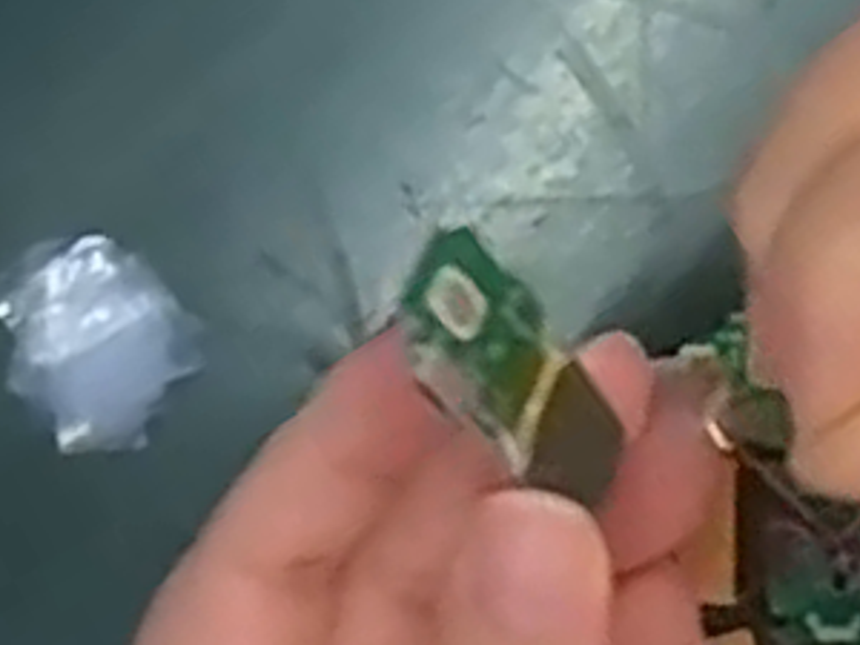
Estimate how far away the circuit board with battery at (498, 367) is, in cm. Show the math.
Endpoints: (412, 272), (613, 481)
Real size ≈ 3.4 cm
Size in the image = √((613 − 412)² + (481 − 272)²) = 290 px
Focal length ≈ 1880 px
Depth = focal length × real size / size in the image = 1880 × 3.4 / 290 = 22.0 cm
